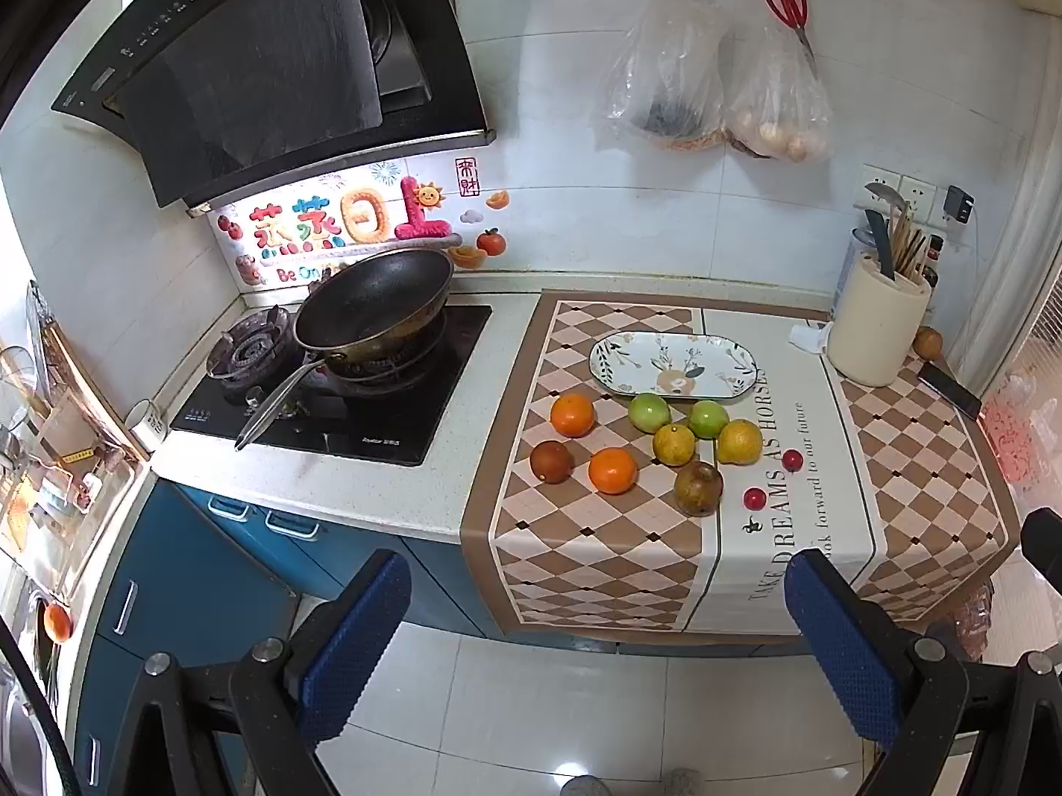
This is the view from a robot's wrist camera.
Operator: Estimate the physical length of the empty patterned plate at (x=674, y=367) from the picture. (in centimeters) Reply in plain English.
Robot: Physically, the empty patterned plate at (x=674, y=367) is about 28.2 cm in length.
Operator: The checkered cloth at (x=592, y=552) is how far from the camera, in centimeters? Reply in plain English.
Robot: The camera's distance to the checkered cloth at (x=592, y=552) comes out to 55.0 cm.
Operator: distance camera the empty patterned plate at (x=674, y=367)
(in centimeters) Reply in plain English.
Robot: The camera's distance to the empty patterned plate at (x=674, y=367) comes out to 75.2 cm.
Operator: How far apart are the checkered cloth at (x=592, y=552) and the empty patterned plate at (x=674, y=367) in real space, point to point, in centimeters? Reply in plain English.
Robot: The vector from the checkered cloth at (x=592, y=552) to the empty patterned plate at (x=674, y=367) has a length of 35.0 cm.
